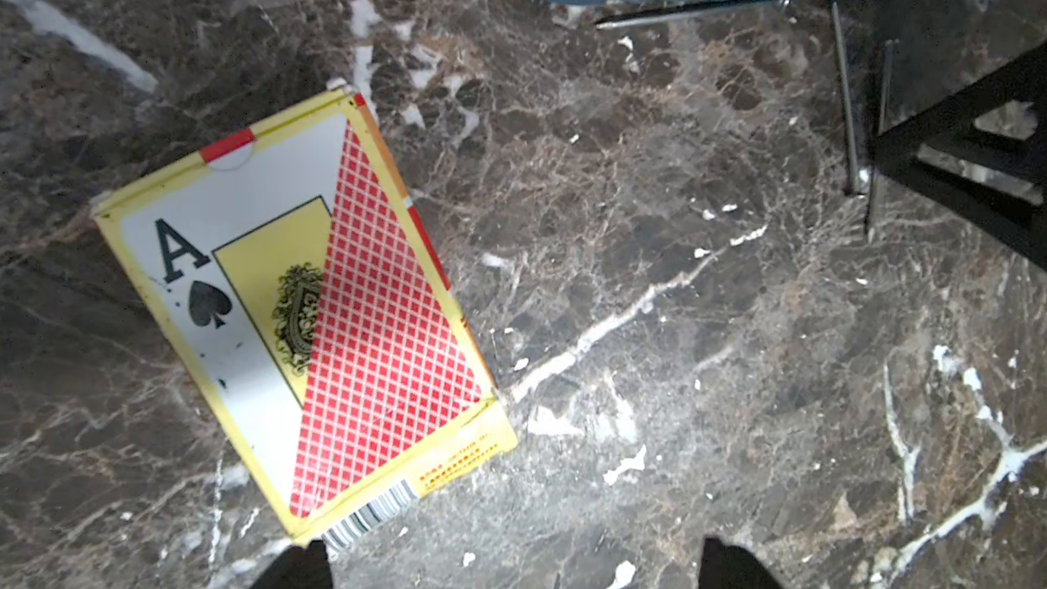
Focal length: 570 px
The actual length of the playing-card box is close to 10 cm.
